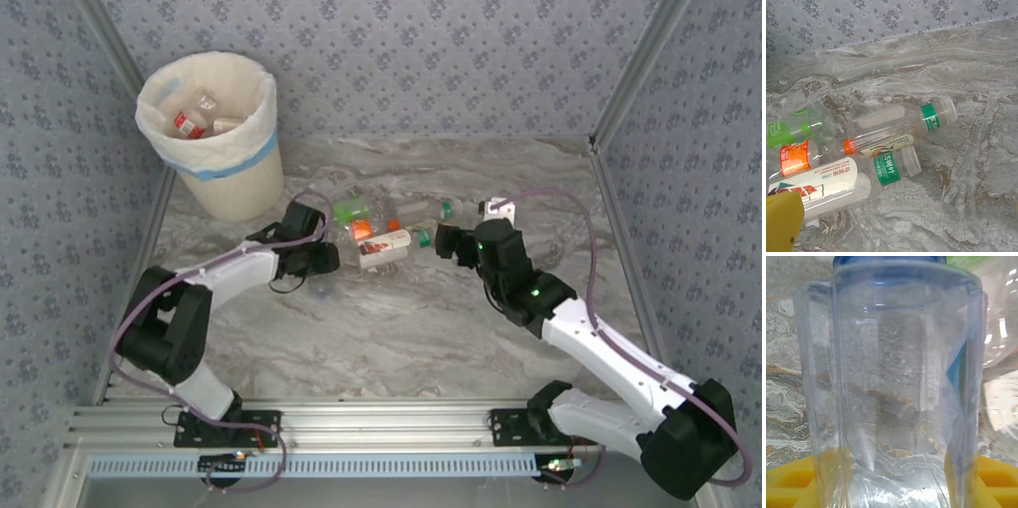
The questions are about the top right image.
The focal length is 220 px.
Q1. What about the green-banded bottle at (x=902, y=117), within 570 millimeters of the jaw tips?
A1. yes

